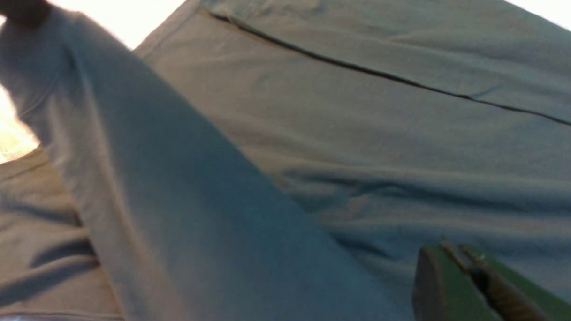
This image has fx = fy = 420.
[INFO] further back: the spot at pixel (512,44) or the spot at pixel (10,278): spot at pixel (512,44)
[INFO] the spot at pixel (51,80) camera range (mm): 360
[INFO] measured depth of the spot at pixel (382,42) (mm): 463
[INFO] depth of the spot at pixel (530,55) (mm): 427
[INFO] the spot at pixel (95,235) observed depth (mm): 356
